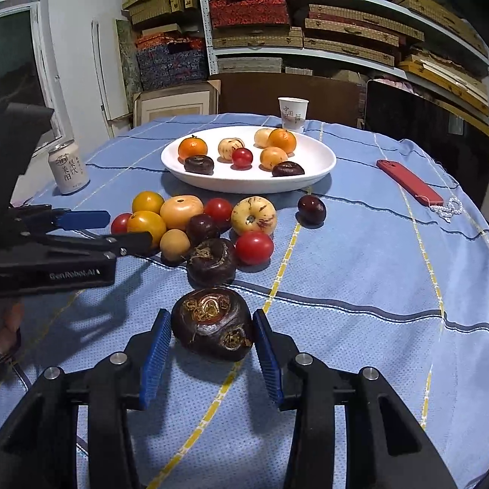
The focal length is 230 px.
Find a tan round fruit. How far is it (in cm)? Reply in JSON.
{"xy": [174, 245], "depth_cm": 19.4}
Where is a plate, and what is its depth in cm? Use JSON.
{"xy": [316, 158], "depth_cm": 30.5}
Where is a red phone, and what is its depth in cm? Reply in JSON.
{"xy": [395, 170], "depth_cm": 30.2}
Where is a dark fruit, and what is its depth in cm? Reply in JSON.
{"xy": [211, 323], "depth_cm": 11.1}
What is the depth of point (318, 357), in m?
0.129
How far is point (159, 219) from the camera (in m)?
0.208
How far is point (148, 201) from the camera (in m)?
0.230
